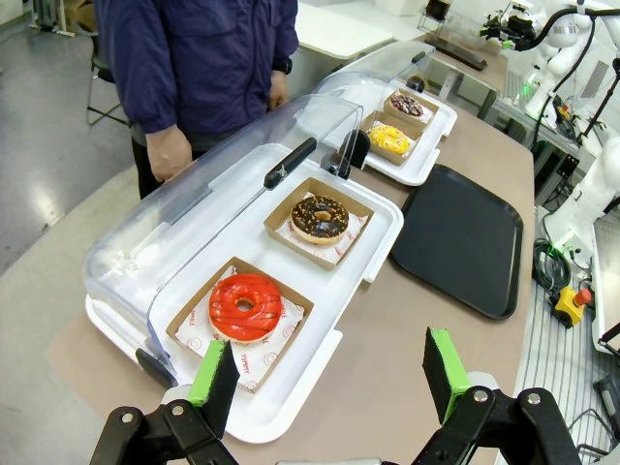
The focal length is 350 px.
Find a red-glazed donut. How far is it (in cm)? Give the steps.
Position in the image: (250, 290)
Endpoints: (209, 307), (282, 307)
Size in the image = 282 - 209 = 73 px
Real size: about 9.1 cm
Depth = focal length * real size / size in the image = 350 * 9.1 / 73 = 43.6 cm
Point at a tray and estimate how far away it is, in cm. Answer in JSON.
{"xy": [461, 234], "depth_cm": 64.6}
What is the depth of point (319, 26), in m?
1.207
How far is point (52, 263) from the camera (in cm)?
128.7
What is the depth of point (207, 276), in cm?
47.4
